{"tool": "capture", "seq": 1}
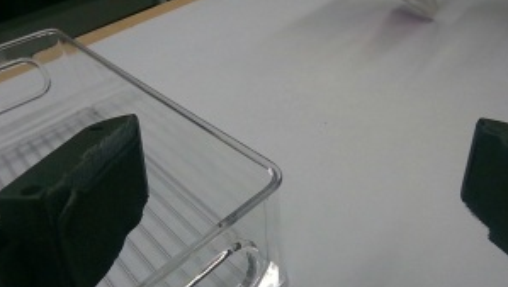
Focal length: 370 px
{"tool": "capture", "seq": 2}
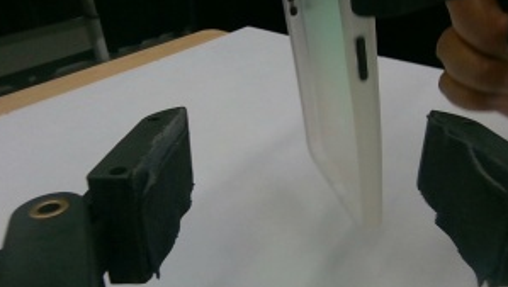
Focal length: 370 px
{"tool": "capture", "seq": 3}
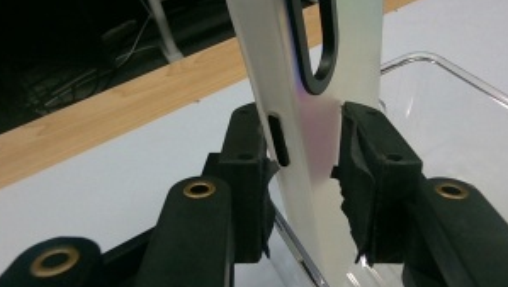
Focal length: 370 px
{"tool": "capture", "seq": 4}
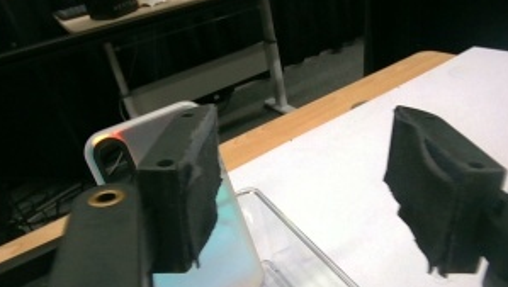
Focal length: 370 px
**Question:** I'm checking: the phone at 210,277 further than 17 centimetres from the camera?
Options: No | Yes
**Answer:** Yes

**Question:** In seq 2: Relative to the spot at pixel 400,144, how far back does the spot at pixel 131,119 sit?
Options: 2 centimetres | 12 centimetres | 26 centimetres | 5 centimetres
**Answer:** 5 centimetres

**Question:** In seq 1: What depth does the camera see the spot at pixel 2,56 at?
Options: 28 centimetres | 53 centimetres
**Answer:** 28 centimetres

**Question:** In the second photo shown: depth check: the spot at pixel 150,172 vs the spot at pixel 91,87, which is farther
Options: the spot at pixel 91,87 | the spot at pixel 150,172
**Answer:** the spot at pixel 91,87

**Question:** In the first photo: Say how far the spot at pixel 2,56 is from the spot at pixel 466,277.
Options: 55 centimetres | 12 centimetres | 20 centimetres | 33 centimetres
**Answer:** 33 centimetres

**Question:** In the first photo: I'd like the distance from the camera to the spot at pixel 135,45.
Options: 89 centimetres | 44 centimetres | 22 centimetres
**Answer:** 44 centimetres

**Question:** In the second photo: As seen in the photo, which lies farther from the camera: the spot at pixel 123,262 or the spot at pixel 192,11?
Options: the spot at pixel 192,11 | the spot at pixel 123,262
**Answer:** the spot at pixel 192,11

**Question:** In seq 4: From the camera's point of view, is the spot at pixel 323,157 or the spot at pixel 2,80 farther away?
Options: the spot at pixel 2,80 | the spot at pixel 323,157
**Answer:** the spot at pixel 2,80

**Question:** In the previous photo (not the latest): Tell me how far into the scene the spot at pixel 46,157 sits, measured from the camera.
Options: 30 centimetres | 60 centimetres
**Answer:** 30 centimetres

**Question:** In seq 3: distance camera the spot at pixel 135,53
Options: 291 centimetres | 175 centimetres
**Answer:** 175 centimetres

